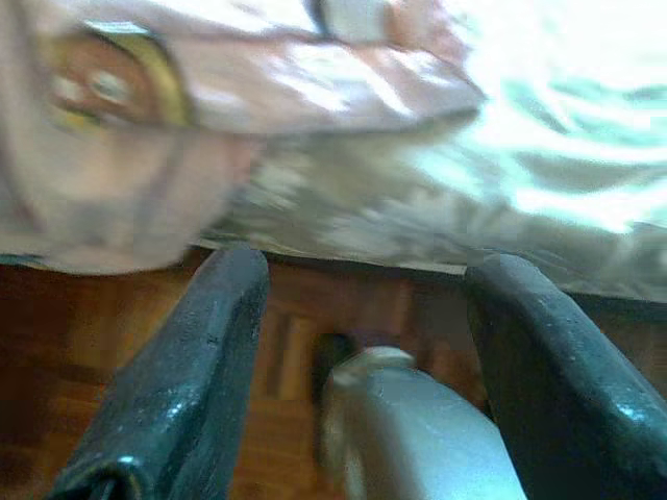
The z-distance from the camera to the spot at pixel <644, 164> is 10.7 inches.
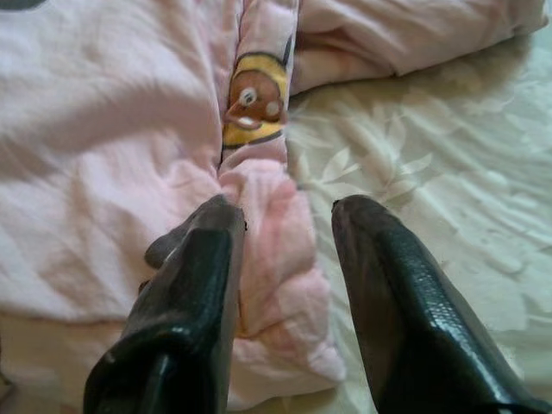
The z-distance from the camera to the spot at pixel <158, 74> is 8.7 inches.
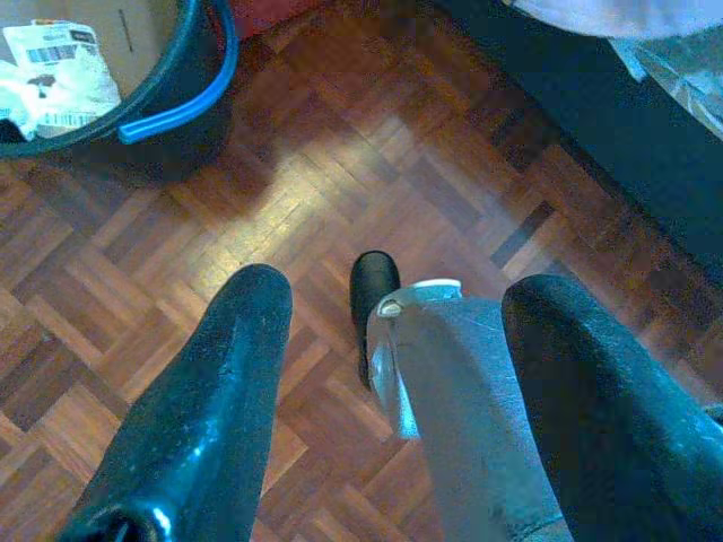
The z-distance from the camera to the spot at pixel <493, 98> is 26.2 inches.
